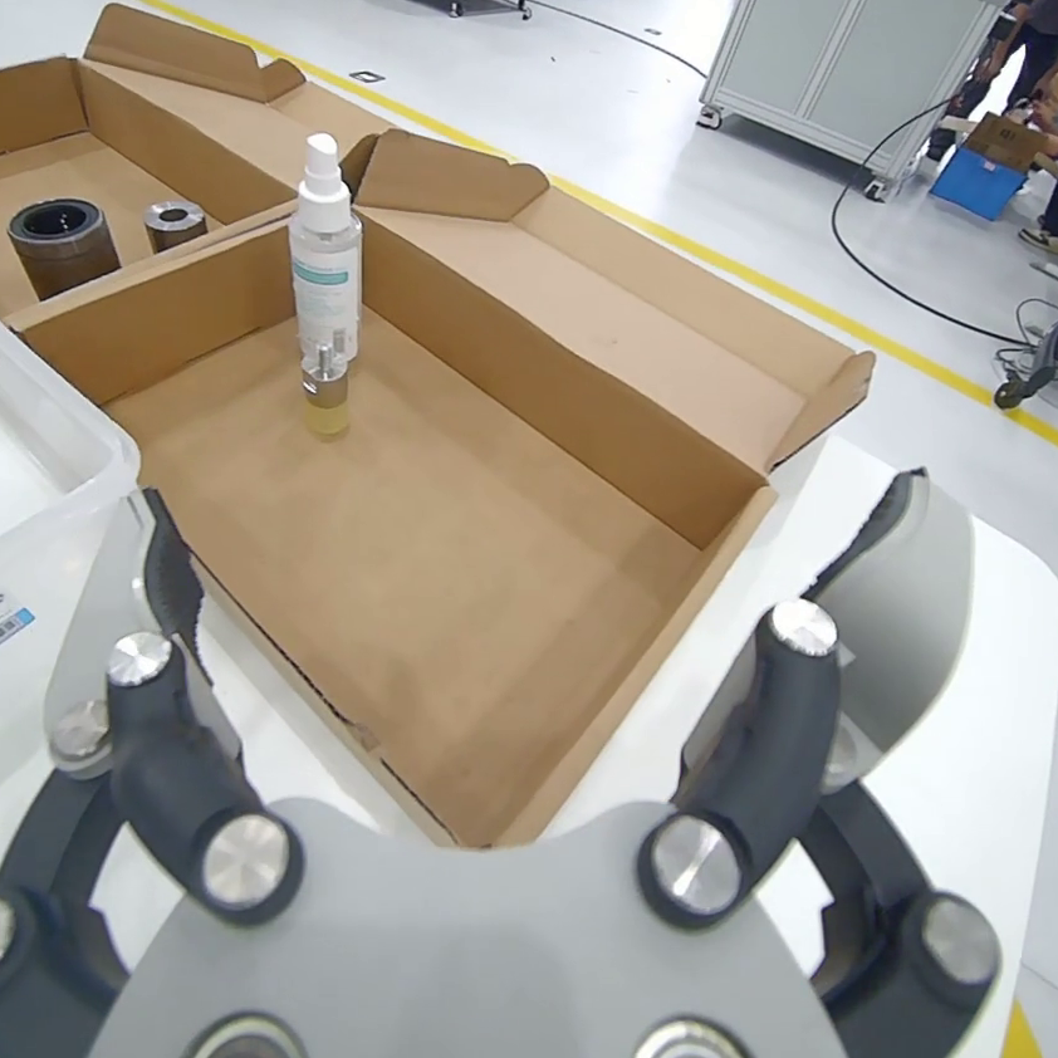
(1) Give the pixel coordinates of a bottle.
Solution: (323, 251)
